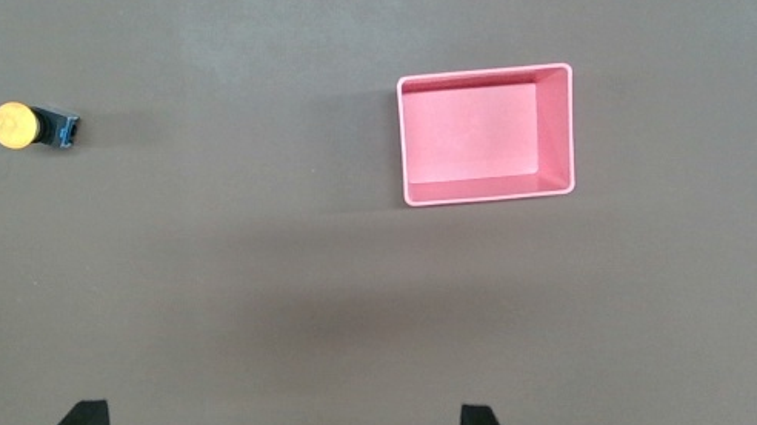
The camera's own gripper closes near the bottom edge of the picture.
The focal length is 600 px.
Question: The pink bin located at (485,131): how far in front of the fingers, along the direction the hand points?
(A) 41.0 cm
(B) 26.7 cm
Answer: A

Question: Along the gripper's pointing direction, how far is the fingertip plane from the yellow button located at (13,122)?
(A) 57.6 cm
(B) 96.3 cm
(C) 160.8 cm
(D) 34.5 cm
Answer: D

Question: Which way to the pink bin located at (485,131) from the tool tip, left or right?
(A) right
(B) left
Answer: A

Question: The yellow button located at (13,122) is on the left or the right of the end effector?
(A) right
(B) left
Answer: B

